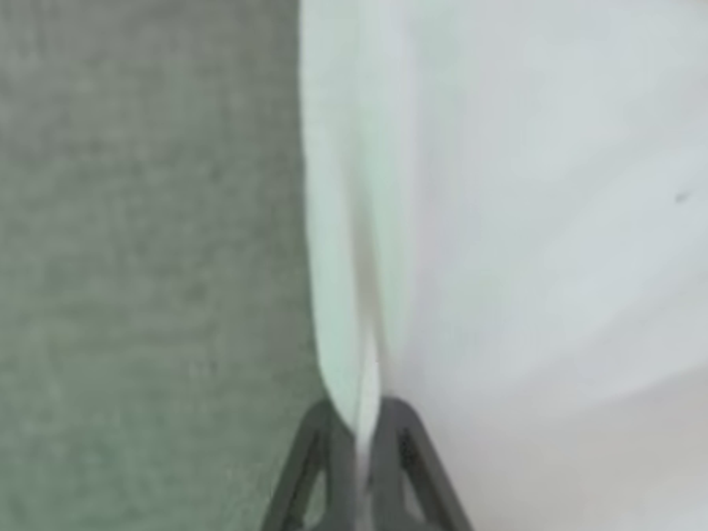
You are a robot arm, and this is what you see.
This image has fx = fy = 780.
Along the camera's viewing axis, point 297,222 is 9.3 centimetres out.
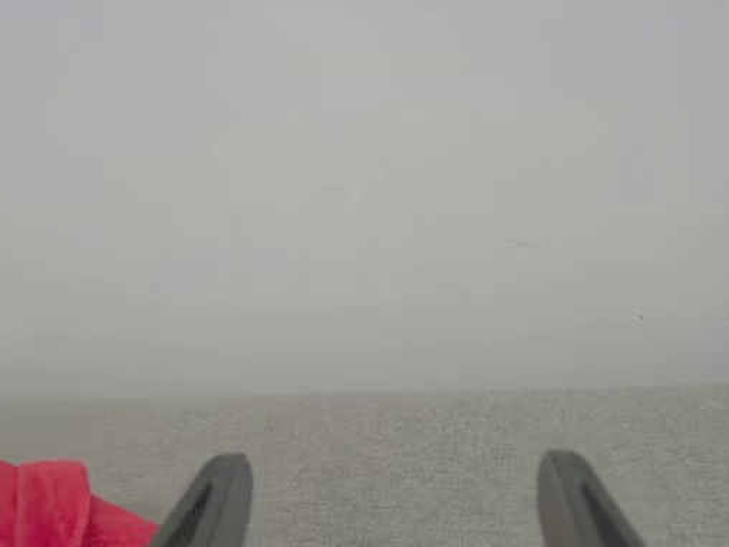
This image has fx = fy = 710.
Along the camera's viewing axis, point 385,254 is 49.7 centimetres out.
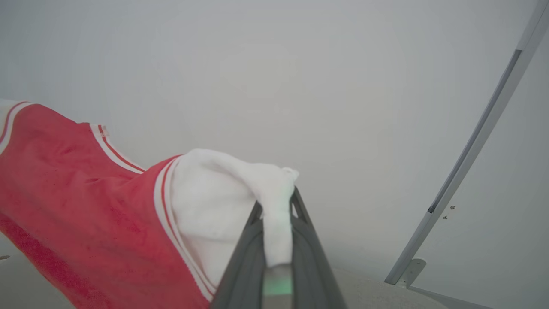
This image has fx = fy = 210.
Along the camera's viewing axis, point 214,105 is 46.5 centimetres out.
